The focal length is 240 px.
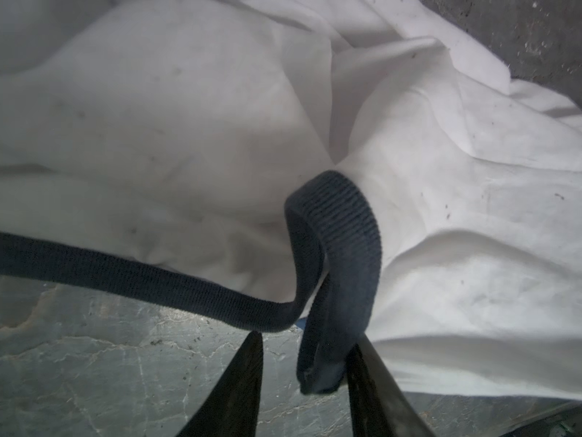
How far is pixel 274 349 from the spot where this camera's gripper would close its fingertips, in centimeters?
9.1

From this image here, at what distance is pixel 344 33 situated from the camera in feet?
0.507

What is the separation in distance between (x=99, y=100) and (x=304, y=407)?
0.742 ft

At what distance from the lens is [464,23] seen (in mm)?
206

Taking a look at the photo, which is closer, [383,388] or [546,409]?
[383,388]

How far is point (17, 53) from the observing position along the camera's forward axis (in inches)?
4.56

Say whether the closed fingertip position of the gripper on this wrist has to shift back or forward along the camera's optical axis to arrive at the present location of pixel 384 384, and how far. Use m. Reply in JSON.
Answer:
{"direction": "back", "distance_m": 0.027}

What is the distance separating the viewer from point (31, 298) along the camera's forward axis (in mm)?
130

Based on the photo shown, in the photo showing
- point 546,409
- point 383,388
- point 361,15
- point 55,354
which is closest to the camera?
point 383,388

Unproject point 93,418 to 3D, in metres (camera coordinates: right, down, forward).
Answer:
(-0.109, 0.103, 0.145)

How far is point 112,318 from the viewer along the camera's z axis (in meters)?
0.142

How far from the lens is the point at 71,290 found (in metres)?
0.135

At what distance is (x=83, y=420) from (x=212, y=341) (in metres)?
0.072

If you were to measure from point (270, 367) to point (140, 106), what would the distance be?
172 millimetres

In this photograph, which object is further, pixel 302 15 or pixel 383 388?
pixel 302 15

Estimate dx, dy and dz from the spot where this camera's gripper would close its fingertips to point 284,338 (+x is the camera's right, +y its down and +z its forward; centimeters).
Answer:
(-0.9, 3.2, 8.3)

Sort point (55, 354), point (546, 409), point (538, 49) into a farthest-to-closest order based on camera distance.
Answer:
point (546, 409), point (538, 49), point (55, 354)

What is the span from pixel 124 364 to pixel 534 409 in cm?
47.5

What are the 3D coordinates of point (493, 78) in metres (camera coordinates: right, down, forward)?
(0.194, -0.124, 0.218)

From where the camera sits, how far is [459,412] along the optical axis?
258 mm

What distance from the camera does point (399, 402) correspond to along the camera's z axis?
2.51 inches

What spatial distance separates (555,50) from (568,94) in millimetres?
54

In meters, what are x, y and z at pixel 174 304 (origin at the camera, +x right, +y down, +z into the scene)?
(-0.064, 0.044, 0.140)

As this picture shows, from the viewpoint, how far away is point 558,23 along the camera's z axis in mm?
257

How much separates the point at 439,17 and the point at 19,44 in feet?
0.868

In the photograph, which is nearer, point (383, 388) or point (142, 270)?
point (383, 388)

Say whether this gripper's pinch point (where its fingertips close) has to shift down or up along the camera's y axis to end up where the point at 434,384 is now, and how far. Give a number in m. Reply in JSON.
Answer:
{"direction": "down", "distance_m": 0.090}
